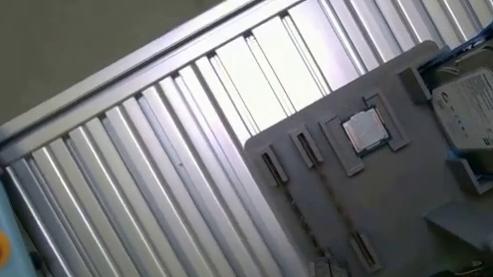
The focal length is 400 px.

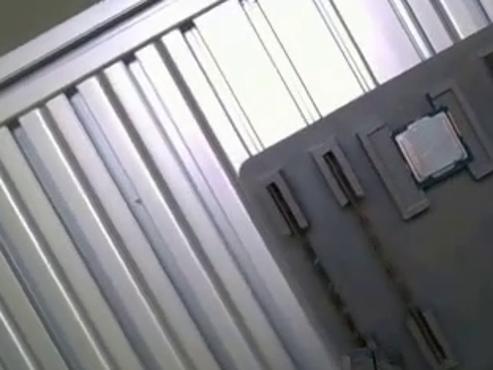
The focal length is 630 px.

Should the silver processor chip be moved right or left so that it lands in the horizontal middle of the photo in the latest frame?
left
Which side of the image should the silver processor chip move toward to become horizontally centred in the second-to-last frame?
left
